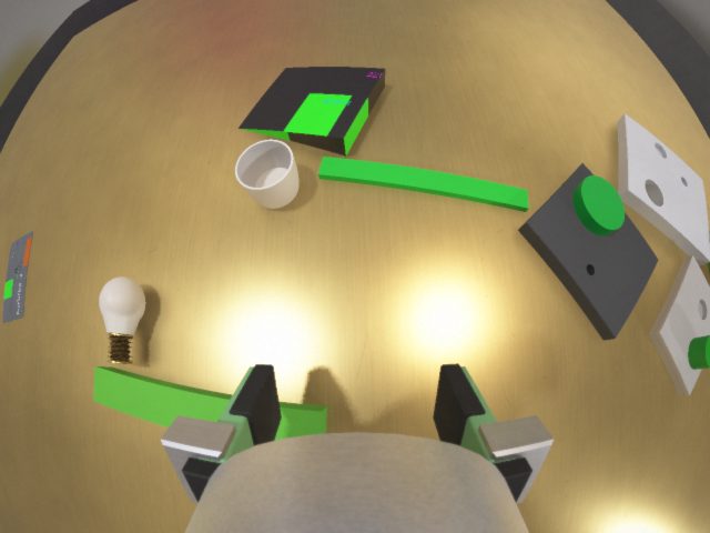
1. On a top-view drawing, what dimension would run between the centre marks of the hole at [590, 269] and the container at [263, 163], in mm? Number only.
192
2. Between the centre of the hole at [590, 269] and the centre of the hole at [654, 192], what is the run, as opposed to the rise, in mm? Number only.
109
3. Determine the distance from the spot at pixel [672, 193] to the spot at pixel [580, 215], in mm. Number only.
127
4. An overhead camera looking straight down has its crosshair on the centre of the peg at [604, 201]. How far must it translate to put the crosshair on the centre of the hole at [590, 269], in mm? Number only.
43
